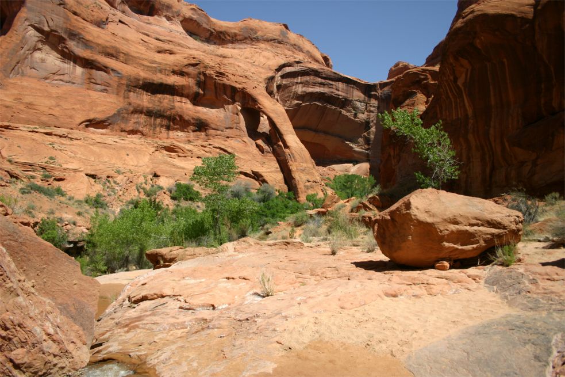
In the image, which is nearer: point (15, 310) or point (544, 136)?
point (15, 310)

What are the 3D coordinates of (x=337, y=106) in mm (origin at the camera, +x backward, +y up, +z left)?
(-46500, 9830, -6576)

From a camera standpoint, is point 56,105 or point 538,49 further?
point 56,105

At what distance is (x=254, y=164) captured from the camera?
34531mm

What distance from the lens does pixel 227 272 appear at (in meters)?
7.92

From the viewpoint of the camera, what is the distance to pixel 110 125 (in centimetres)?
3000

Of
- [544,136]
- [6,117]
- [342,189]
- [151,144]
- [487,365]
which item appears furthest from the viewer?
[342,189]

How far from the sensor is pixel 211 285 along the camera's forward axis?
7.12 metres

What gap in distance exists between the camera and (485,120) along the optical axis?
16625 millimetres

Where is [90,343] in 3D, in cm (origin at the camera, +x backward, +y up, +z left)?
(-477, -192, 237)

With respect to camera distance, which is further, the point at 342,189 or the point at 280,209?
the point at 342,189

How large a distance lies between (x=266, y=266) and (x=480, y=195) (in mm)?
11962

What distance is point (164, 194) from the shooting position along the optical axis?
91.1ft

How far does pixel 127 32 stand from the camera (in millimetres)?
34969

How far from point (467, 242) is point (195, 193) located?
24.9 metres

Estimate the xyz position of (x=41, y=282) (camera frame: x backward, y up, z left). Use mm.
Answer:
(-4594, -1115, 2872)

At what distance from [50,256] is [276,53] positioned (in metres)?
45.9

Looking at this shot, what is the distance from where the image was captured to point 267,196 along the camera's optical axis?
31.5 meters

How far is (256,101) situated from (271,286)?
3110 centimetres

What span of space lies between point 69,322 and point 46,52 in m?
30.4

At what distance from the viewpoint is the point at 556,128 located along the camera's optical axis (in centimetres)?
1371

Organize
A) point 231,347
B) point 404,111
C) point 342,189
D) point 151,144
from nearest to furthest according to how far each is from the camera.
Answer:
point 231,347 → point 404,111 → point 151,144 → point 342,189

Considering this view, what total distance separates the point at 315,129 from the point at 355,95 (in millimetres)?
6681
